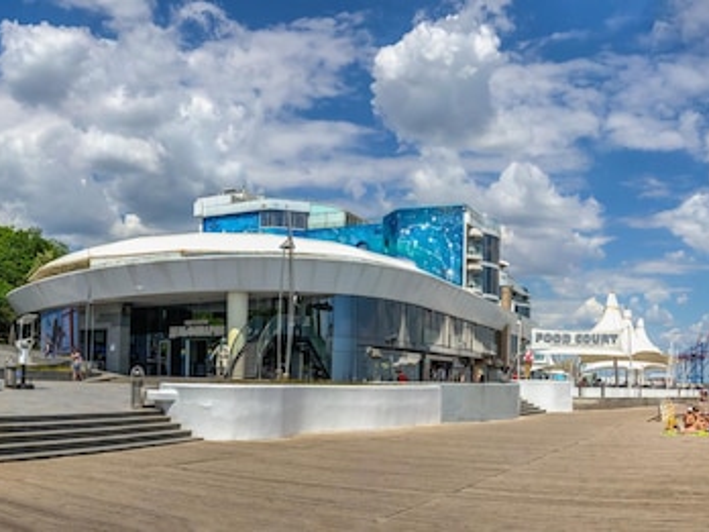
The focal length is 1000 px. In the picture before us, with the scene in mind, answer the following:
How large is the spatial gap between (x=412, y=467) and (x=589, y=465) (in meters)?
3.45

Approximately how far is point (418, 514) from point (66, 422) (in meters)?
9.91

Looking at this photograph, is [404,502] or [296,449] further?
[296,449]

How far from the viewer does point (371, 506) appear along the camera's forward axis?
12661mm

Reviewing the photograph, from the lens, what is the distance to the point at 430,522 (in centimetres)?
1130

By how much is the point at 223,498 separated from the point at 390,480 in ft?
11.1

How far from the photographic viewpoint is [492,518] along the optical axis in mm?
11642

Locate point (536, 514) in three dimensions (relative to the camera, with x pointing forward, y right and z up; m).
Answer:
(11.99, 2.20, -3.01)

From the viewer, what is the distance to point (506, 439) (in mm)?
25975

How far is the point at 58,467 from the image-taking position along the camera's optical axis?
52.9ft

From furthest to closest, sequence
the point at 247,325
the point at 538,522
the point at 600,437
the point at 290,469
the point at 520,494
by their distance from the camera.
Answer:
the point at 247,325
the point at 600,437
the point at 290,469
the point at 520,494
the point at 538,522

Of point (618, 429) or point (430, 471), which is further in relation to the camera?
point (618, 429)

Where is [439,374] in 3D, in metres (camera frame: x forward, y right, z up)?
(57.30, 4.85, -6.19)

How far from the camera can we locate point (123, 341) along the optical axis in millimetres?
52963

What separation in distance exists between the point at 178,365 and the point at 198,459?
3439cm

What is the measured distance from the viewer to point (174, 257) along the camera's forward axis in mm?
47764

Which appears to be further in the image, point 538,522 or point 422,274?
point 422,274

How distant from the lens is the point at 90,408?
22.4 meters

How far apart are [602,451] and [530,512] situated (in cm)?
1053

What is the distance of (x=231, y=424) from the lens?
22834mm

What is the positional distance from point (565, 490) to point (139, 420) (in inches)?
418

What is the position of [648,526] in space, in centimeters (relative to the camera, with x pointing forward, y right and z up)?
(1082, 324, -288)

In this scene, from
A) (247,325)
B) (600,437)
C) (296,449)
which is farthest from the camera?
(247,325)
